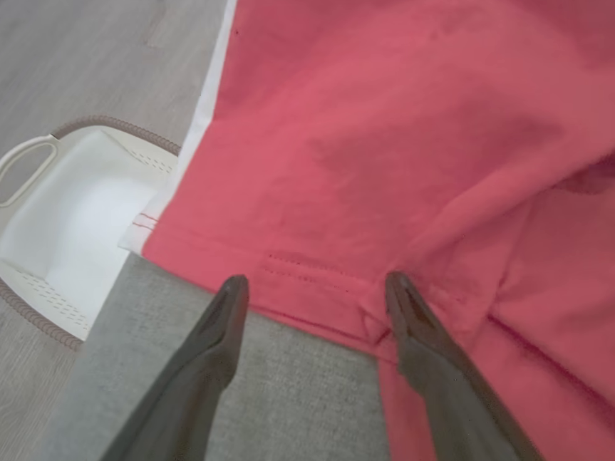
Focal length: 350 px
Give me the range from the camera to the spot at pixel 95,1.
Answer:
32.1 inches
What's the distance to the spot at pixel 297,94 from the camera position?
Answer:
6.4 inches
I need to know which of the spot at pixel 307,165 and the spot at pixel 85,114 is farther from the camera.
Answer:
The spot at pixel 85,114
How far off is the spot at pixel 65,58 from whoever took this picture?
Answer:
29.3 inches
